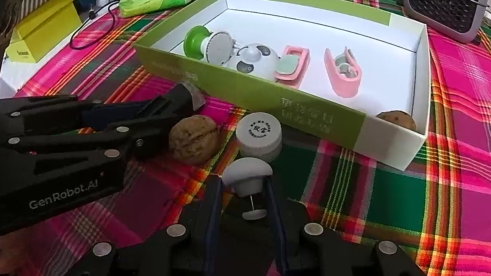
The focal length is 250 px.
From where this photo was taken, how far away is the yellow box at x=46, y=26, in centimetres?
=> I'd estimate 34.9 cm.
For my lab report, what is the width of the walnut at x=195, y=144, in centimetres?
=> Somewhere near 3.0 cm.
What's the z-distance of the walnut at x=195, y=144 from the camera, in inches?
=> That's 5.5 in.
